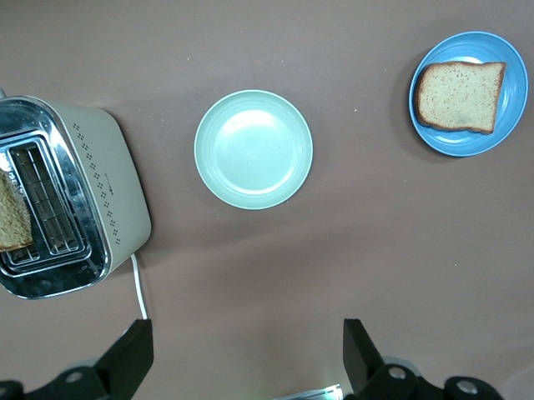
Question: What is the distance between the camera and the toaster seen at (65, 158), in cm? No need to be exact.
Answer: Somewhere near 38 cm.

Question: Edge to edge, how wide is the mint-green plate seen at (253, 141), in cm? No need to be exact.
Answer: Around 20 cm across.

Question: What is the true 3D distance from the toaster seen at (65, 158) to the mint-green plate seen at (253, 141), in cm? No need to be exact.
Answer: Just about 28 cm.

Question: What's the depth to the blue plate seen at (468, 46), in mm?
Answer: Depth: 531 mm.

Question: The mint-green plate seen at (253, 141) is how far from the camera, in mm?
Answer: Roughly 556 mm.

